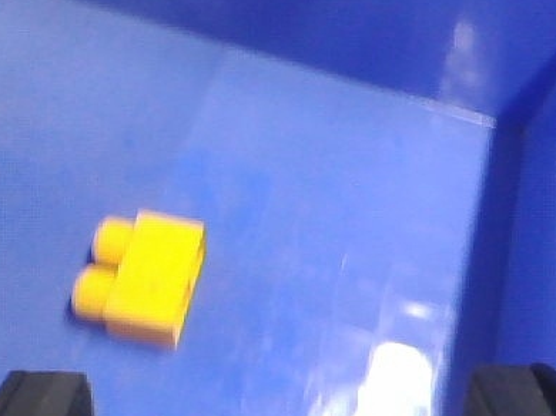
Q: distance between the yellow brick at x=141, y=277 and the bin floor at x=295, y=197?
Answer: Roughly 11 cm
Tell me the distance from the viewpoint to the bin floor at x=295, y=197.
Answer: Roughly 43 cm
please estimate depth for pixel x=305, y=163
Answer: Roughly 44 cm
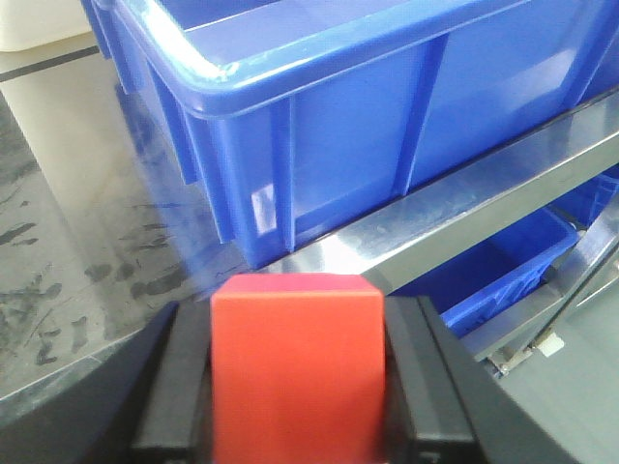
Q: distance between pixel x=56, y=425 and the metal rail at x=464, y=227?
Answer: Roughly 33 cm
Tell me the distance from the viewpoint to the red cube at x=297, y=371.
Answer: Roughly 9 cm
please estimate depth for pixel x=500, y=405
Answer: Roughly 8 cm
